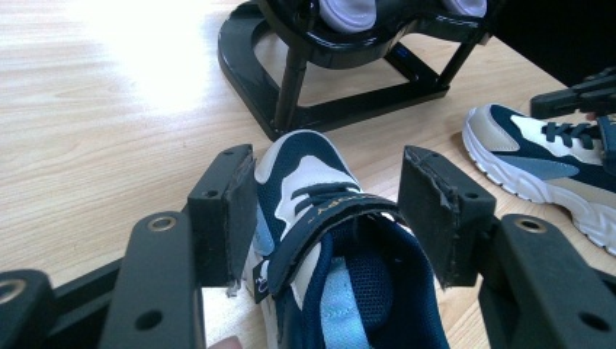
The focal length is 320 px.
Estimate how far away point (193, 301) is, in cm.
5.3
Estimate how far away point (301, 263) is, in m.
0.140
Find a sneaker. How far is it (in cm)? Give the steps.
Location: (538, 156)
Edge pixels: (531, 200), (576, 126)
Size in pixels = sqrt((576 - 531)^2 + (200 - 126)^2) = 87 px
Actual size: about 8.2 cm
Distance from the camera = focal length * actual size / size in pixels = 320 * 8.2 / 87 = 30.2 cm
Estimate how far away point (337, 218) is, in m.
0.144
